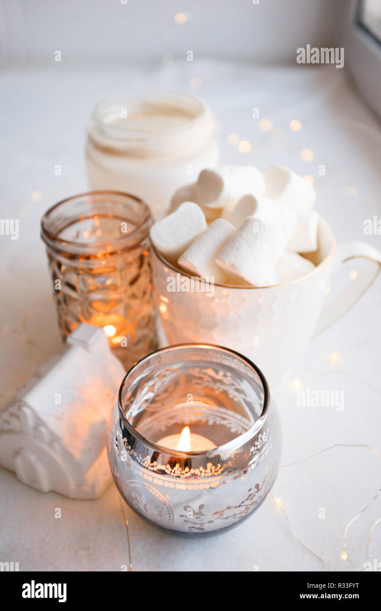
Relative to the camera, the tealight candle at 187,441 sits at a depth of 475 mm.
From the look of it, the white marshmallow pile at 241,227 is 494 mm from the camera.
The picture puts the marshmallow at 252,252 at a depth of 484 mm.
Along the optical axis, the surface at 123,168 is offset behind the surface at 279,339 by 109 mm.
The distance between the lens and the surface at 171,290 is 515 mm.
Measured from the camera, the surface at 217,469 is 425 mm away.
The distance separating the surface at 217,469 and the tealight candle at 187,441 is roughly 53 mm.
